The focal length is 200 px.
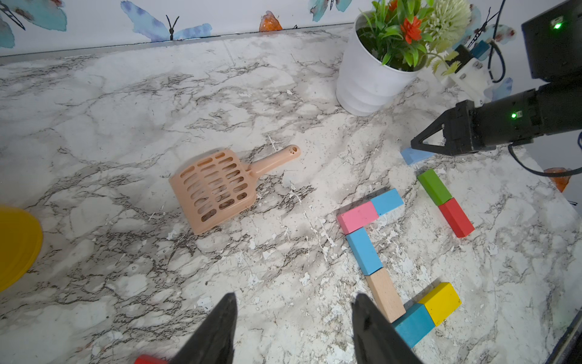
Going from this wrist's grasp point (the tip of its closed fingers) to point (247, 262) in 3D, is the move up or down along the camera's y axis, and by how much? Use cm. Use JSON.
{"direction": "down", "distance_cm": 4.5}

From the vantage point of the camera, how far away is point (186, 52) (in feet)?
1.207

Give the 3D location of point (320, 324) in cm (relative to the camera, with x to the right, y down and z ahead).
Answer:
(3.4, 16.8, 26.4)

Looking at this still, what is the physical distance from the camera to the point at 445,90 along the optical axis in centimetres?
50.8

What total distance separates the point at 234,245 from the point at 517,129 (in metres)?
0.371

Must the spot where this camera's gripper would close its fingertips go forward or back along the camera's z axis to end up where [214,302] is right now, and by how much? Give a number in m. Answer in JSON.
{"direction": "forward", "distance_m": 0.151}

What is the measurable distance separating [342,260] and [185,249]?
215 mm

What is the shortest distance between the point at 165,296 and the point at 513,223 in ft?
2.006

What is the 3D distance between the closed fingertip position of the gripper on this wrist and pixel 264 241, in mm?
195

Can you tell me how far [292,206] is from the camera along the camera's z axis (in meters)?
0.312

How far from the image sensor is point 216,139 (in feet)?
1.054

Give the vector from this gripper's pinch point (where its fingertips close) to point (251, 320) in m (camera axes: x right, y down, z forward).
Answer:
(-0.051, 0.103, 0.153)

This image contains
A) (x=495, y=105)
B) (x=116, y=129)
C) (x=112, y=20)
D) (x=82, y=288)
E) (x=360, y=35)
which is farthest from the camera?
(x=112, y=20)

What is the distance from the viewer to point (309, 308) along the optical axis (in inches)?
10.55

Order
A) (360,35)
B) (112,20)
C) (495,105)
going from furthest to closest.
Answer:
(112,20)
(360,35)
(495,105)

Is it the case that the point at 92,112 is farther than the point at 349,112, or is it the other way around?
the point at 349,112

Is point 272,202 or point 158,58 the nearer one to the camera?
point 272,202

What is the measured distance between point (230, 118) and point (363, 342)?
13.15 inches

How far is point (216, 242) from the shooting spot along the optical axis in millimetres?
270

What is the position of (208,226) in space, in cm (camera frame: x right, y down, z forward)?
(-11.0, 5.0, 26.2)

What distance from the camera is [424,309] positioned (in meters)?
0.286

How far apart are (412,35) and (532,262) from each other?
44.5cm

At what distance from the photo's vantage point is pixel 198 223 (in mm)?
259

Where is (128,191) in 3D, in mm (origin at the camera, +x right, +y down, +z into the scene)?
(-216, 7, 267)

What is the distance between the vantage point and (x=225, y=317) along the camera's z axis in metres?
0.078

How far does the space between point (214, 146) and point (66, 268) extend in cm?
21.2

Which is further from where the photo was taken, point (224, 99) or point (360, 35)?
point (224, 99)
